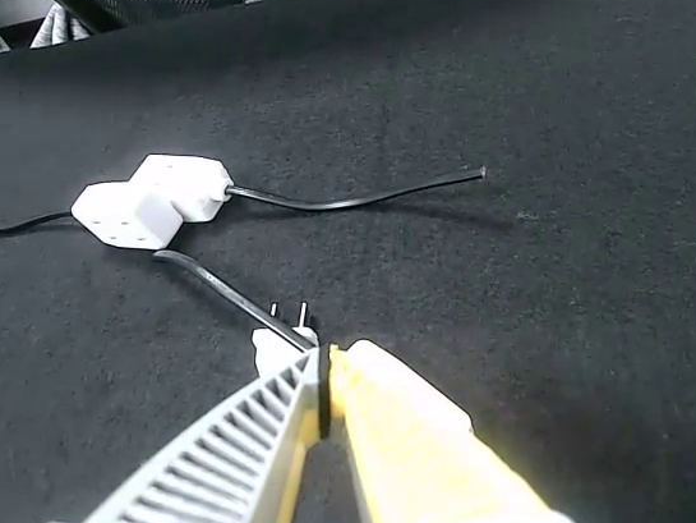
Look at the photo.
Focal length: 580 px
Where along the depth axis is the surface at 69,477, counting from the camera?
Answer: About 8.7 in.
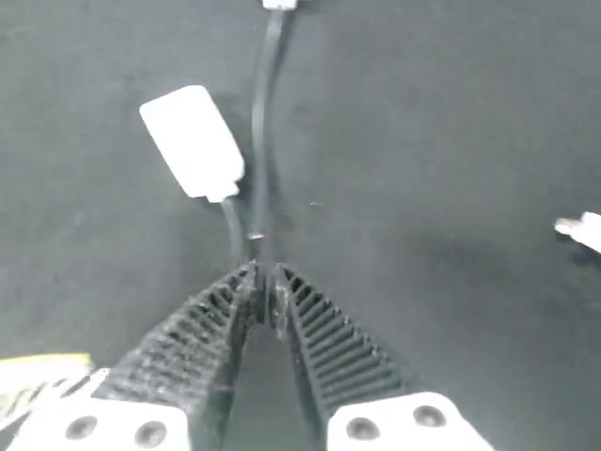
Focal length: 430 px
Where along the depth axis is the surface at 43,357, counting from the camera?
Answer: About 8.6 in.
